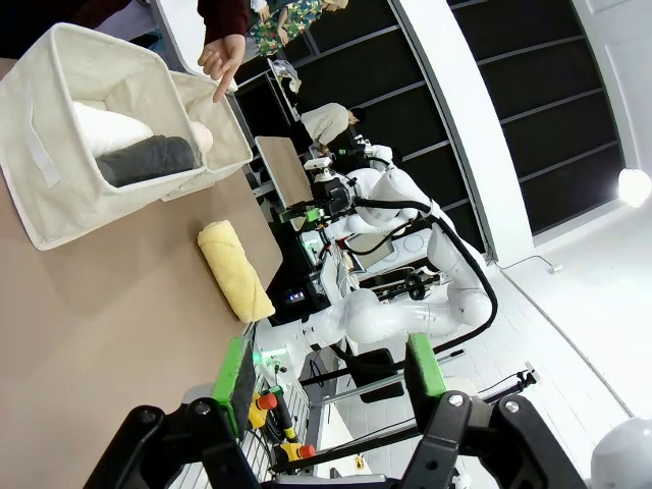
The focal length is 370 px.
Q: What's the depth of the yellow towel near (238, 280) in this frame?
A: Estimated at 28.1 inches.
Q: What is the longest dimension of the yellow towel near (238, 280)?
A: Around 8.4 inches, longest side.
Q: So how far away from us is the dark grey towel near (157, 157) in this picture?
A: It's roughly 18.2 inches from the lens.
Q: How about the yellow towel near (238, 280), does it exceed 2 inches across?
A: Yes
